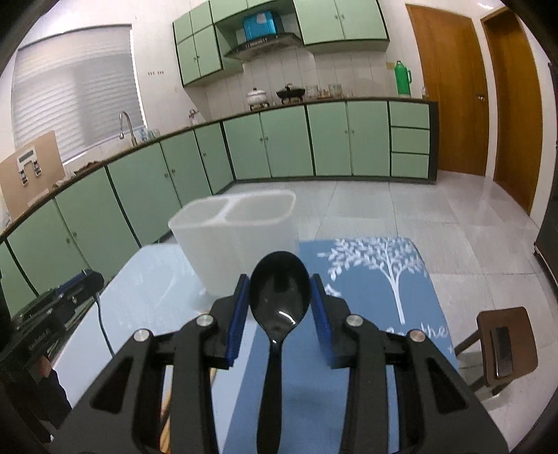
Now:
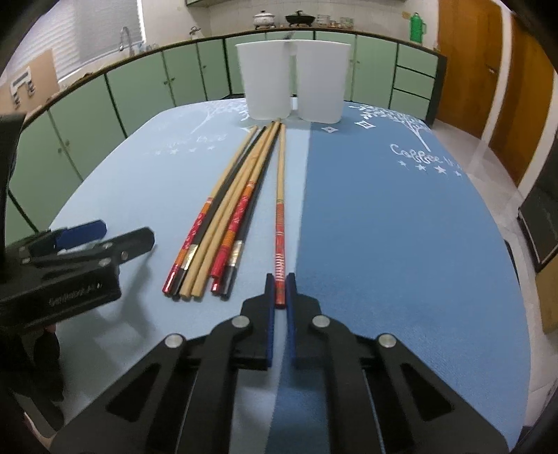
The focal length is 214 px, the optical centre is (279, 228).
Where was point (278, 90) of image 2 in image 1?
[221, 273]
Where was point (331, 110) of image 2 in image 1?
hidden
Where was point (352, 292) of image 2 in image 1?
out of view
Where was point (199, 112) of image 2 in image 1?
[168, 267]
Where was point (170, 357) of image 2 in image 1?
on the gripper
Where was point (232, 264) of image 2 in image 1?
out of view
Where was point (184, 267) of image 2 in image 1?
out of view
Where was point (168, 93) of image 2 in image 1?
[170, 186]
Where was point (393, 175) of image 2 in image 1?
[331, 392]
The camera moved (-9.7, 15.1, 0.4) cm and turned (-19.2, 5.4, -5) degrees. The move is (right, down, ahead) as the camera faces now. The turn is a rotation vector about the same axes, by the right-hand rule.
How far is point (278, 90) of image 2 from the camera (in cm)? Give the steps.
Match in image 1: (221, 273)
Lens distortion: too large to triangulate
Depth: about 25.0 cm
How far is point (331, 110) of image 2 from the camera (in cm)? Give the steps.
Match in image 1: hidden, so can't triangulate
Depth: about 25.9 cm
